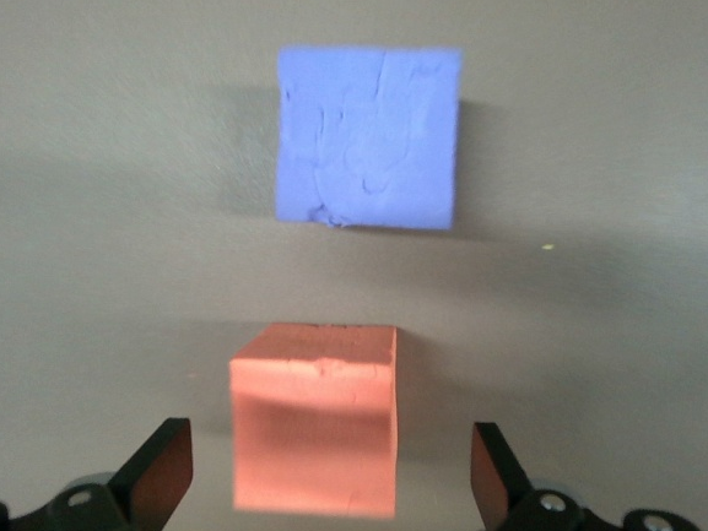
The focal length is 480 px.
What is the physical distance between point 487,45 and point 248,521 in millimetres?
260

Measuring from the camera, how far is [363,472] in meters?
0.176

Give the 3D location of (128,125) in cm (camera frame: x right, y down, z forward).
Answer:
(-10.6, -6.6, 22.5)

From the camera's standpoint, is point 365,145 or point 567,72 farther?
point 567,72

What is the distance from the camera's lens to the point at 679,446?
0.223 m

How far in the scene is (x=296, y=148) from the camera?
0.534 ft

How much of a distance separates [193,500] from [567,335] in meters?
0.207

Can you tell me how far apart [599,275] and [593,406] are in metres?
0.064

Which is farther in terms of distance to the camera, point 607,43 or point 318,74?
point 607,43

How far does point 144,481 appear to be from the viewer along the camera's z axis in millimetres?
120

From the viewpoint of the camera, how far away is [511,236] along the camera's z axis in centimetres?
21.7

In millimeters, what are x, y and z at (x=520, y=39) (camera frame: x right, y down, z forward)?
(73, -99, 205)

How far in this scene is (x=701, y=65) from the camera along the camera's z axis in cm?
20.1

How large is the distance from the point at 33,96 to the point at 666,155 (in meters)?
0.292

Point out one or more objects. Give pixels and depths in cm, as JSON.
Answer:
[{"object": "purple-blue cube", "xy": [368, 135], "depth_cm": 16.2}, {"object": "orange block", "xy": [315, 418], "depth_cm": 17.5}]

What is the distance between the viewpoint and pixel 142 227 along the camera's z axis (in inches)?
9.07

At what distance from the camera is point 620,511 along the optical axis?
229 mm

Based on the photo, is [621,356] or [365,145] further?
[621,356]
